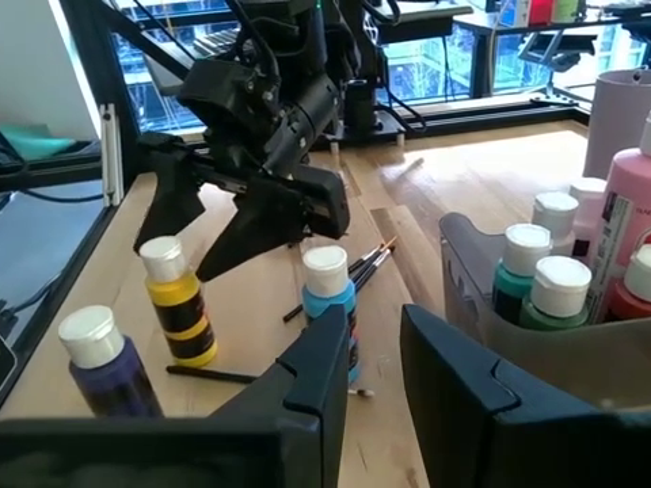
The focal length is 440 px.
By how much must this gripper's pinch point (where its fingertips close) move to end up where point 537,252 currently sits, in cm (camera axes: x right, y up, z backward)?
(11.2, 1.3, -14.6)

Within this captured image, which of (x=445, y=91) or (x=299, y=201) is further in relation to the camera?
(x=445, y=91)

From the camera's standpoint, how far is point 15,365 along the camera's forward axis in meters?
0.334

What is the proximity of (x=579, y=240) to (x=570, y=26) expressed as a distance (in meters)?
2.452

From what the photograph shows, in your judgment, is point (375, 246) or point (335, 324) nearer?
point (335, 324)

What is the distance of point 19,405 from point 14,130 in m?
3.800

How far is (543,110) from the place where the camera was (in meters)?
0.746

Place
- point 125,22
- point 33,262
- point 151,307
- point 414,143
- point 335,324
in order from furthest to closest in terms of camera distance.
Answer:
1. point 33,262
2. point 414,143
3. point 125,22
4. point 151,307
5. point 335,324

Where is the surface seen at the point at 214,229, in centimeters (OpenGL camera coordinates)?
(-12.8, 1.7, -51.4)

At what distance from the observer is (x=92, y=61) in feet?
1.973

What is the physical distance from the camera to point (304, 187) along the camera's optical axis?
0.979ft

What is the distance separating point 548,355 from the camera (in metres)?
0.236

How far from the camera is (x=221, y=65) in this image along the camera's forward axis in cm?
29.1

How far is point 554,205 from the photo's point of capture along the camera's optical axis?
28.6cm

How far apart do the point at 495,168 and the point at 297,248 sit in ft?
1.030

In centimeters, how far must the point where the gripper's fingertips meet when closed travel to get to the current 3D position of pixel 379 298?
27.8

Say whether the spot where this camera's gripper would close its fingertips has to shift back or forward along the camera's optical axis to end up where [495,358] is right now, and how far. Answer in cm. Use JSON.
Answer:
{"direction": "back", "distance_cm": 3.6}

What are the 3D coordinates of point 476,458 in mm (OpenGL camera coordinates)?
(22, -31, -62)

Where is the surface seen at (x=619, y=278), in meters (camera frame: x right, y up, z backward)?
(0.182, -0.021, -0.264)

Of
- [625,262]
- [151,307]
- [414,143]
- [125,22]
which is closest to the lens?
[625,262]

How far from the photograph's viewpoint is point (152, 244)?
0.965 feet

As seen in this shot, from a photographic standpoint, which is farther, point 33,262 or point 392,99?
point 33,262

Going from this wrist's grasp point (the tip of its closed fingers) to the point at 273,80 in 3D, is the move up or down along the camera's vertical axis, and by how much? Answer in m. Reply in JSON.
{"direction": "up", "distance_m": 0.131}

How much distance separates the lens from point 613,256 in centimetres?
26.4

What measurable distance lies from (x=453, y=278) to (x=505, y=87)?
3611 mm

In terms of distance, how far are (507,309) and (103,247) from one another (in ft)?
1.426

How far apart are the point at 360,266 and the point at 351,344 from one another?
139 millimetres
